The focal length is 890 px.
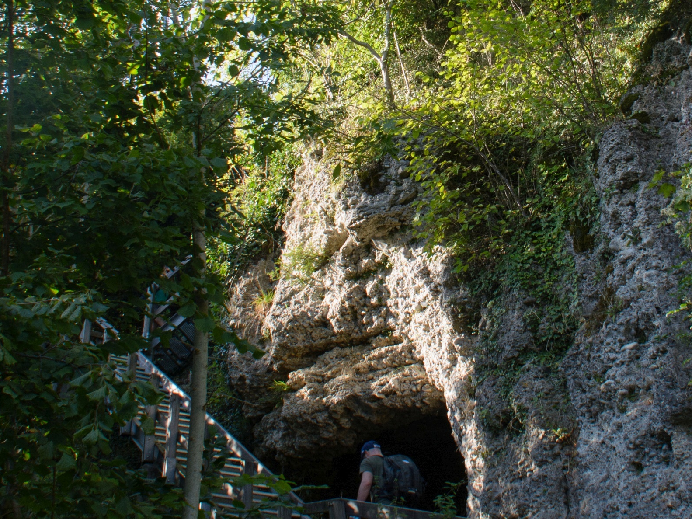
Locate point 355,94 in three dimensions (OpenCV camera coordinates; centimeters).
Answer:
(17, -265, 1411)

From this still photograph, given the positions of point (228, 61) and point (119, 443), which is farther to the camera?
point (119, 443)

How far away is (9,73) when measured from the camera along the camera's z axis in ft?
17.4

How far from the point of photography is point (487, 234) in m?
10.9

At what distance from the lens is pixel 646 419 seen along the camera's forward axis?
8.26m

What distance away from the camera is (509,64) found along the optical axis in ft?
33.7

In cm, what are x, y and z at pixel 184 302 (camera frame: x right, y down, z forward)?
(-88, 22, 518)

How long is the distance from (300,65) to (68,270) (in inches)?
392

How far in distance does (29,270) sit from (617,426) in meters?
5.89

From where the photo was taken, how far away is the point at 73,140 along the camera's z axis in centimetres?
488

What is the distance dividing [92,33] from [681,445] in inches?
235

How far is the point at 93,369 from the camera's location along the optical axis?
404 cm

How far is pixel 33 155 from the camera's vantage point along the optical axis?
17.1 feet

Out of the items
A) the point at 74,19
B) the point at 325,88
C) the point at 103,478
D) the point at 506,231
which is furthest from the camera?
the point at 325,88

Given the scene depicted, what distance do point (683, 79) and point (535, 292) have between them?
289 centimetres

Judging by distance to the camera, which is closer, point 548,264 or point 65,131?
point 65,131

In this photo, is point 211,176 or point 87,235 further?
point 211,176

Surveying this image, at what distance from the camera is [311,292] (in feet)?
41.9

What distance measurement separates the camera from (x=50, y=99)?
544 cm

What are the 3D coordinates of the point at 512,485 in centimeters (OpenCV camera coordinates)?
(177, 233, 945)

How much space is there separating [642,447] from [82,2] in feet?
20.1

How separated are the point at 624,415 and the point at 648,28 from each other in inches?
180

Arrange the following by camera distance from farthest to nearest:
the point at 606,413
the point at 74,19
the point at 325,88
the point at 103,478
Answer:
the point at 325,88 → the point at 606,413 → the point at 74,19 → the point at 103,478
